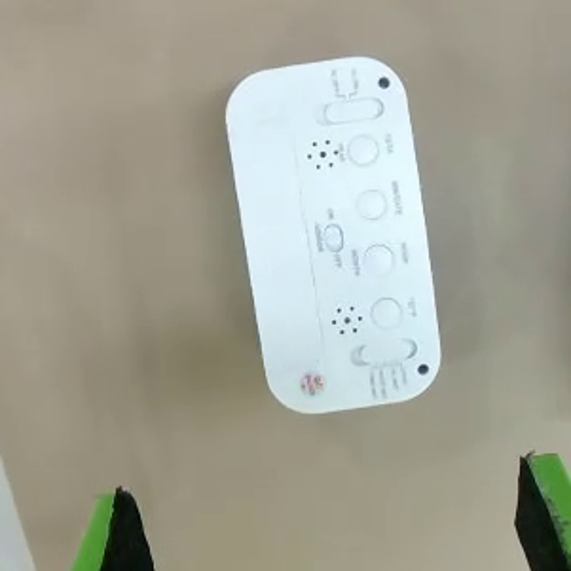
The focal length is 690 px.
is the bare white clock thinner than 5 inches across Yes
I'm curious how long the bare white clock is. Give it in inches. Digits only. 5.3
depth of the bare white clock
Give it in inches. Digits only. 10.3
